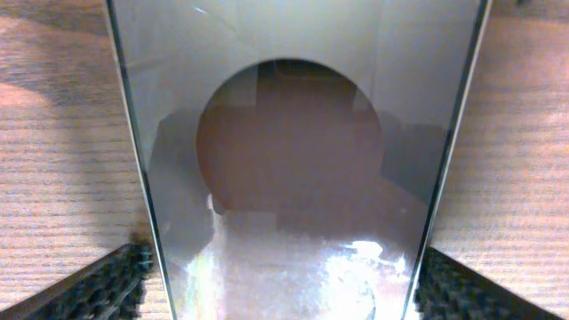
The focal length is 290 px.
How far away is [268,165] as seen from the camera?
0.074 m

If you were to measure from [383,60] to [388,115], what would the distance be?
1.3 centimetres

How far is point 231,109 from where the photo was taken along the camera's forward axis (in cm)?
6.8

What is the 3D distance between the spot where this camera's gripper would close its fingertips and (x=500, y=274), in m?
0.074

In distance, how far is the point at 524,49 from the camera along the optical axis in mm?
69

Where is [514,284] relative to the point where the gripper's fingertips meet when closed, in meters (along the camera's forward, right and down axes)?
(0.004, 0.080, 0.009)

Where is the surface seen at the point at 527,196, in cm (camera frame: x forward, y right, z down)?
(8.5, 7.2, 1.1)

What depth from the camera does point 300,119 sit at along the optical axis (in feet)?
0.228

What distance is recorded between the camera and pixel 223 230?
0.269ft

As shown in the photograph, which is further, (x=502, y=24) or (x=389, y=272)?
(x=389, y=272)

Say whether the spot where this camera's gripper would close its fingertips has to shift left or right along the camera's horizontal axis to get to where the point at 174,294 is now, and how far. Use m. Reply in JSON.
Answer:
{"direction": "left", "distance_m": 0.035}

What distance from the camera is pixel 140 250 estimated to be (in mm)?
91

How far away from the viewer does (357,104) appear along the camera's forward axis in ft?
0.224

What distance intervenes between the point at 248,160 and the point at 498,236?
83mm

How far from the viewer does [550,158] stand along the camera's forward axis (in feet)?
0.264

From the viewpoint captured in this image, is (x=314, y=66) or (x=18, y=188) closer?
(x=314, y=66)

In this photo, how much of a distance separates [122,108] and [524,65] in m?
0.104

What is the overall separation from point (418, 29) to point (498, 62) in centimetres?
2.6

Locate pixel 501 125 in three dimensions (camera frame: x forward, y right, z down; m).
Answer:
(0.077, 0.058, -0.009)

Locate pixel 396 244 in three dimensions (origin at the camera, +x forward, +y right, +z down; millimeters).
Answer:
(84, 32, 24)

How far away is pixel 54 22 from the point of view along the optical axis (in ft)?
0.225

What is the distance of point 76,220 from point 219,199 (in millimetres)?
52

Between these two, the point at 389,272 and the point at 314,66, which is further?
the point at 389,272

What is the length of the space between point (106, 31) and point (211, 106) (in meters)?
0.032
